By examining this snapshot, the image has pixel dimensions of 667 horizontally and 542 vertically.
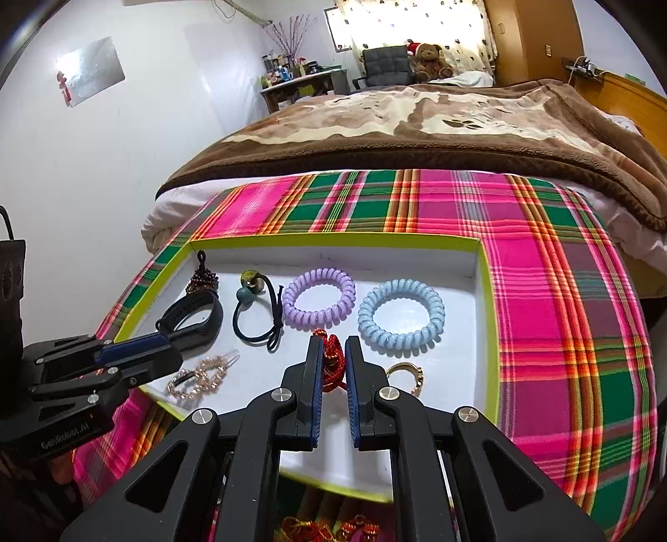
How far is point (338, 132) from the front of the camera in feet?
2.208

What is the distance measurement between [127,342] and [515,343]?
249 mm

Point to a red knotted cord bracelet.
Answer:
(334, 360)

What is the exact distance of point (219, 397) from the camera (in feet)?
0.486

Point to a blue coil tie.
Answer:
[400, 317]

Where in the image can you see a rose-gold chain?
[200,379]

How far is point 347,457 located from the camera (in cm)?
10.9

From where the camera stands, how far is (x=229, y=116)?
64.24 inches

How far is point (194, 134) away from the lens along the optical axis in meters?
1.378

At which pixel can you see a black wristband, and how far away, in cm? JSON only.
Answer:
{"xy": [192, 315], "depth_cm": 21.0}

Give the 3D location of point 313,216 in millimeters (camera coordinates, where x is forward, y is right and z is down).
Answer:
(273, -19, -69)

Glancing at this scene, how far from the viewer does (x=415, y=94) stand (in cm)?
100.6

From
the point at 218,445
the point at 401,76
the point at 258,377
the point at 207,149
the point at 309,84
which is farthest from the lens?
the point at 309,84

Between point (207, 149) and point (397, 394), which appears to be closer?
point (397, 394)

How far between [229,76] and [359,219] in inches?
88.16

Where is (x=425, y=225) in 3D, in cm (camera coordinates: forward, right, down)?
(21.8, 8.4, -4.9)

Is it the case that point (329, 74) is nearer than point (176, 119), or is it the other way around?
point (176, 119)

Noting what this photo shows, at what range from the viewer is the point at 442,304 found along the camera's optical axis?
5.85 inches

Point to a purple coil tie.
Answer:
(319,298)

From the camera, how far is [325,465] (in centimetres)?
10.8

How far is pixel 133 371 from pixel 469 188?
0.333 m

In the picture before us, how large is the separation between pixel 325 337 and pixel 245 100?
2.382 m
